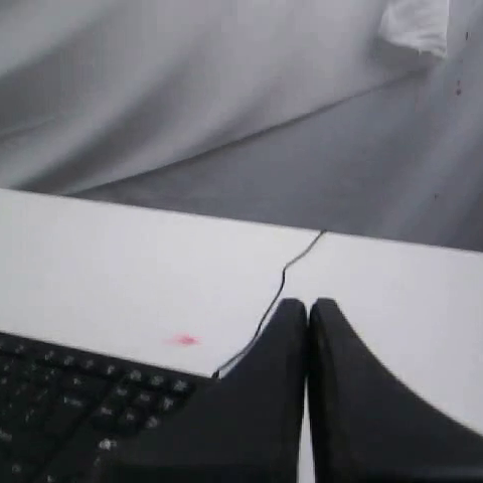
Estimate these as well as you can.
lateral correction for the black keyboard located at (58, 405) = left
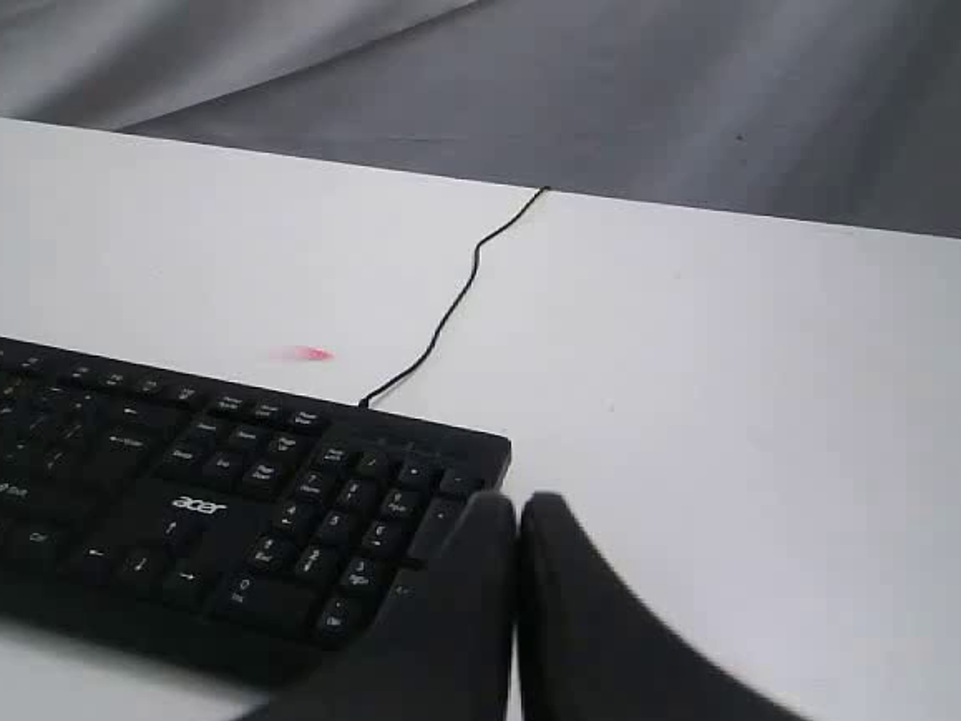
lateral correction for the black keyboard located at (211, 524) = left
